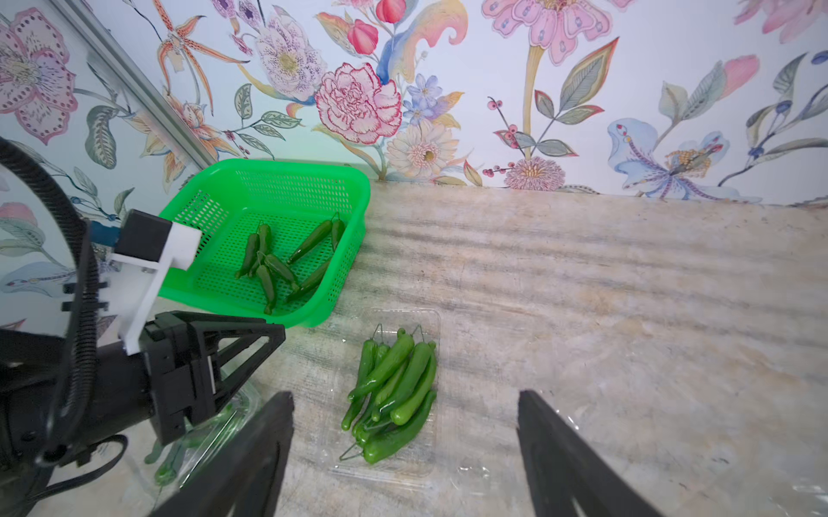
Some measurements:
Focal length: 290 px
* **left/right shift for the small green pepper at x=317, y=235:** left by 15.7 centimeters
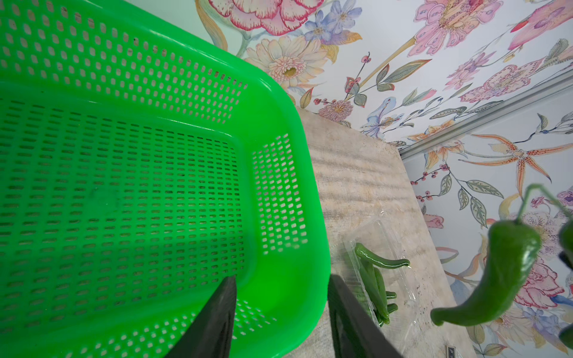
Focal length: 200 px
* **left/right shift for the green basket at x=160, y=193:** left by 13.2 centimeters
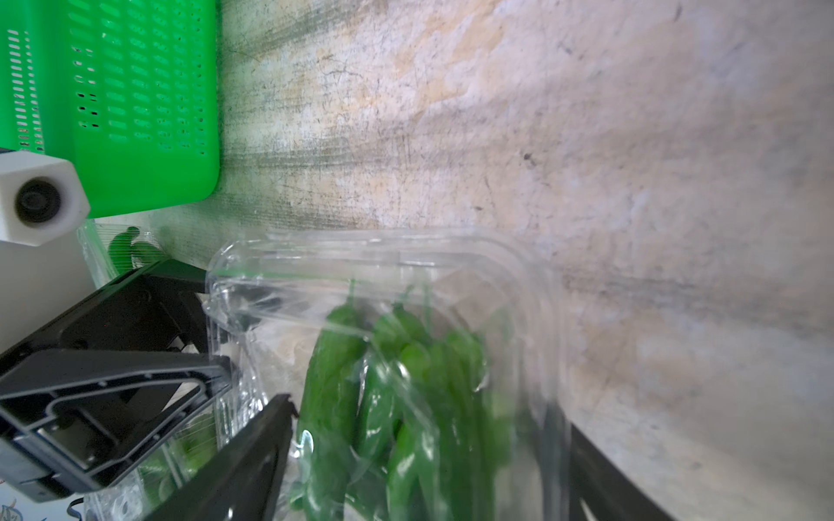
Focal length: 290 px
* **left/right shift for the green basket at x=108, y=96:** left by 16.8 centimeters
